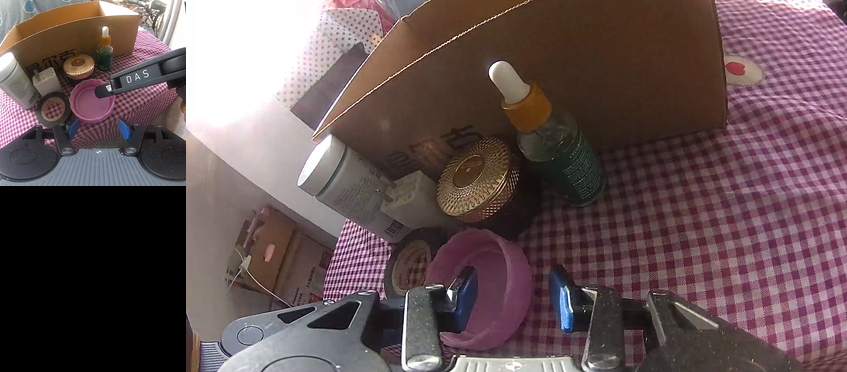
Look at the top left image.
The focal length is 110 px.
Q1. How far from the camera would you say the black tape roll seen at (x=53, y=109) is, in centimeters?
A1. 16.9 centimeters

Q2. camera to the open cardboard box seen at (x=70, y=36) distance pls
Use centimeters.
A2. 15.5 centimeters

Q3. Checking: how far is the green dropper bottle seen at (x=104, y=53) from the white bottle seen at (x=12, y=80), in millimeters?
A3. 155 millimeters

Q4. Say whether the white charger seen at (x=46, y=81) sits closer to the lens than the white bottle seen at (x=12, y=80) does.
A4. No

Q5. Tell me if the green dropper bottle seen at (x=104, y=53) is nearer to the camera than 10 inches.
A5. Yes

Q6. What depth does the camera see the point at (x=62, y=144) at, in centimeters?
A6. 6.7 centimeters

